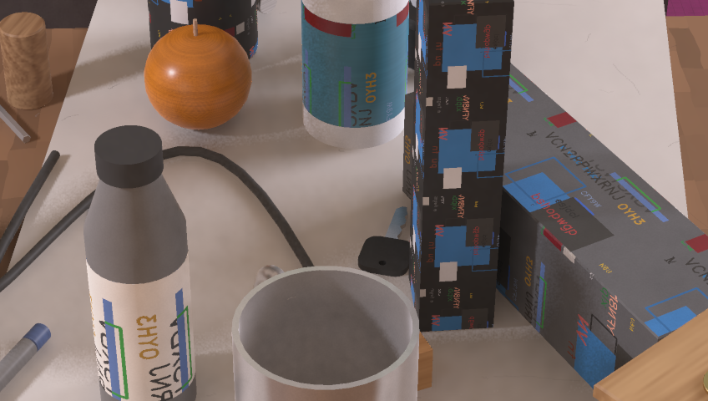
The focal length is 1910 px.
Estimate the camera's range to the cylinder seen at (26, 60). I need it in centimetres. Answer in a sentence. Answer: It's about 111 centimeters away.
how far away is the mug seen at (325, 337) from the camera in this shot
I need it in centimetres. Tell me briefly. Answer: About 90 centimeters from the camera.
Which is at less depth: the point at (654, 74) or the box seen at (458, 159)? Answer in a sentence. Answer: It looks like the box seen at (458, 159) is nearer.
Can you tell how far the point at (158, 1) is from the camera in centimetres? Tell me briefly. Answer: 113 centimeters, roughly.
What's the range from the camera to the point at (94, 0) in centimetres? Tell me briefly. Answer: 159 centimeters or so.
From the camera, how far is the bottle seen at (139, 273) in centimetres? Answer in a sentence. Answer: I'd say 86 centimeters.
